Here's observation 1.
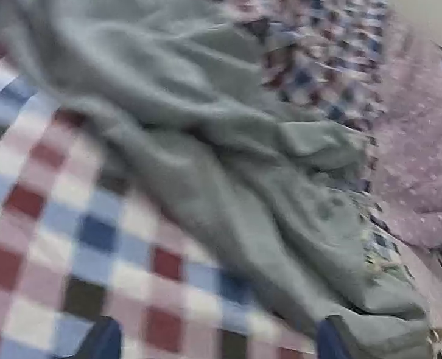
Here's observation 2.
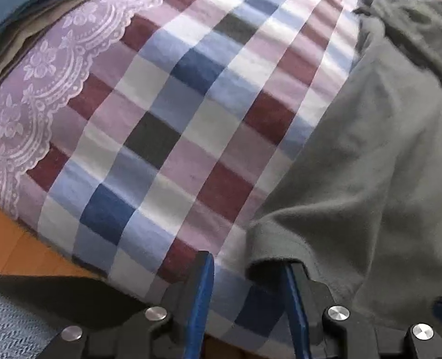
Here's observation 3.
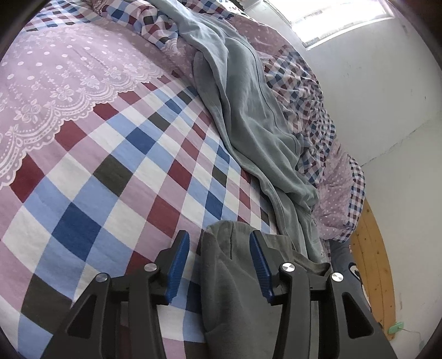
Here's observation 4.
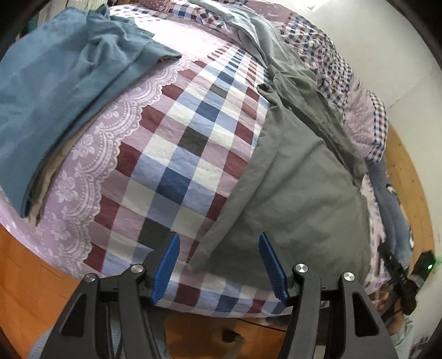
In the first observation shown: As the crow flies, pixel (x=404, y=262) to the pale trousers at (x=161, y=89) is 44.2 cm.
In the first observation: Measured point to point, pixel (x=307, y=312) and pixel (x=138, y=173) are 16.2 cm apart.
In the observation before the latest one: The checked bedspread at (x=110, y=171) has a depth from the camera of 10.2 cm.
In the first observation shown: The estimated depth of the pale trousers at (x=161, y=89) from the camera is 30.4 cm.
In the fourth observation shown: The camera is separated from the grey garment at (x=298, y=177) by 20.7 cm.
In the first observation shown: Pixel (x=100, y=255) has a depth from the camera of 20.4 cm.
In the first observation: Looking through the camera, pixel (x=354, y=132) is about 57.5 cm away.
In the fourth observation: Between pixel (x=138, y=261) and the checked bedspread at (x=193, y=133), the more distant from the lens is the checked bedspread at (x=193, y=133).
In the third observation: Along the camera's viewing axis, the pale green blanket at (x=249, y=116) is 32.7 cm out.
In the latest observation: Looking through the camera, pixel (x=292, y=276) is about 6.9 cm away.
